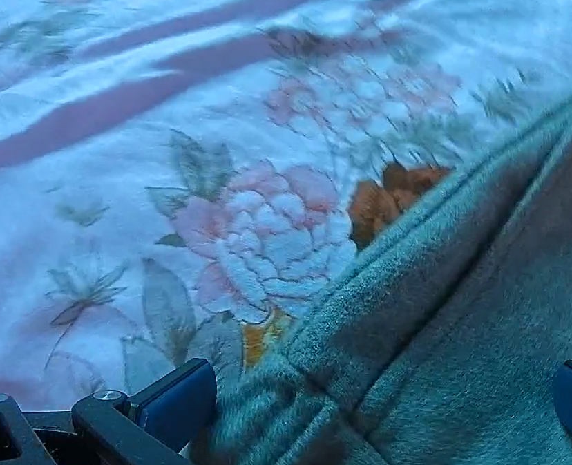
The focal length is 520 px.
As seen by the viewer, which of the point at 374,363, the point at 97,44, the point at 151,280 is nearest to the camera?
the point at 374,363

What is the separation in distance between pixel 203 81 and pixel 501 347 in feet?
0.523

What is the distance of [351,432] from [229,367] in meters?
0.042

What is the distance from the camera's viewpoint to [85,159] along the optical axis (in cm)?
20.9

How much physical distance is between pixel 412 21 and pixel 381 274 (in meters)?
0.119

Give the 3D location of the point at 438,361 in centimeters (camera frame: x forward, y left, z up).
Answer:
(14.2, -4.4, -3.8)

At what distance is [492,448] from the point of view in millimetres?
127

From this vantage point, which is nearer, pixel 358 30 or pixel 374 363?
pixel 374 363

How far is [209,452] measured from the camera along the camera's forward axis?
0.469 feet

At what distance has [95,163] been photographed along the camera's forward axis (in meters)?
0.207

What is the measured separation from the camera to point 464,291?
0.494 ft

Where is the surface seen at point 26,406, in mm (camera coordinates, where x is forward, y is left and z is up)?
(160, 95, -60)

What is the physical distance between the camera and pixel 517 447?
126 millimetres

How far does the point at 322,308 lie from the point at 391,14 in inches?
5.35

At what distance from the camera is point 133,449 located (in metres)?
0.081

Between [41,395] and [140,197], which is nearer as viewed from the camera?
[41,395]

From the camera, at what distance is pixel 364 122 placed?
0.611ft

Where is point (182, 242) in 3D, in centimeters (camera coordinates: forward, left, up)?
(18.0, 3.7, -0.3)

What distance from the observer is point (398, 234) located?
0.163 meters

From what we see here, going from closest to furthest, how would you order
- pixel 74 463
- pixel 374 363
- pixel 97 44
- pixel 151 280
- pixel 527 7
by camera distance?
pixel 74 463, pixel 374 363, pixel 151 280, pixel 527 7, pixel 97 44

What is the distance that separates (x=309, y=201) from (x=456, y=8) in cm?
11.4

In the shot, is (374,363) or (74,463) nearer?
(74,463)

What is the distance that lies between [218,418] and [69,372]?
0.190 feet
